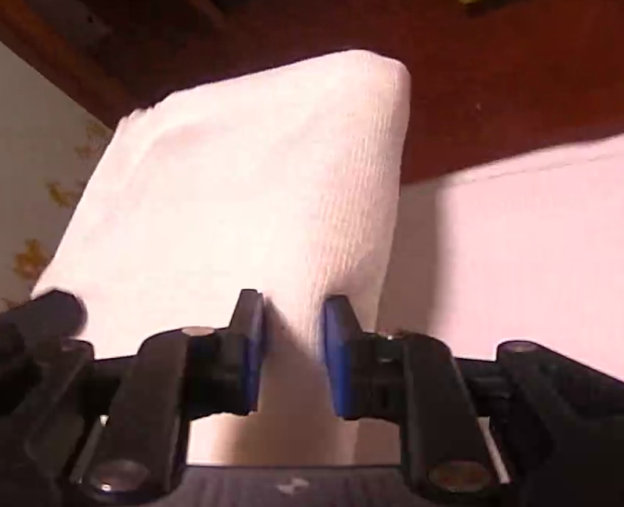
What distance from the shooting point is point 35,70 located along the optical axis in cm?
126.6

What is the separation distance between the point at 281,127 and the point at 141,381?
0.123m

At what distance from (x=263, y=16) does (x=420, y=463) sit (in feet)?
5.771

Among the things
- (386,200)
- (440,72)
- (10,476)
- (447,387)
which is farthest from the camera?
(440,72)

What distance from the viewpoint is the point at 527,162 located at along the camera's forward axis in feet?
0.795

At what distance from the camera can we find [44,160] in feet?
4.218

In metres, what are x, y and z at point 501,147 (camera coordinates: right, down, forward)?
(0.320, -0.171, 0.934)

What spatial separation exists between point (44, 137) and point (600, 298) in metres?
1.355

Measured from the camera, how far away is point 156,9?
1.938 m

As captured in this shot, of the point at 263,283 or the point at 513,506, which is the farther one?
the point at 263,283

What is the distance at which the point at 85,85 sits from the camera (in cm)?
134.3

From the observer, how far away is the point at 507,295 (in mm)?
222

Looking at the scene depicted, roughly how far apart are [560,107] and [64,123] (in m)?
1.131

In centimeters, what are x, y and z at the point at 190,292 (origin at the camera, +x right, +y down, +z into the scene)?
(-3.4, 1.1, 16.1)

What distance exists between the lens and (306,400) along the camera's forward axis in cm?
13.4

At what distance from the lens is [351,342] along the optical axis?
0.097 metres

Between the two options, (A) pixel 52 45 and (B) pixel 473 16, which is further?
(A) pixel 52 45

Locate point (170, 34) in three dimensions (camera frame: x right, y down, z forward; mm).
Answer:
(-511, -779, 1945)

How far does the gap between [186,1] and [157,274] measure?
1.712 meters

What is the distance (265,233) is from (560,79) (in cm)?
92.2

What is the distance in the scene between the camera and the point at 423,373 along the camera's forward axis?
81mm

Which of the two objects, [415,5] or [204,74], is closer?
[415,5]

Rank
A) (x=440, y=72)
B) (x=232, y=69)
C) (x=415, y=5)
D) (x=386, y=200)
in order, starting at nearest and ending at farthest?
(x=386, y=200)
(x=440, y=72)
(x=415, y=5)
(x=232, y=69)
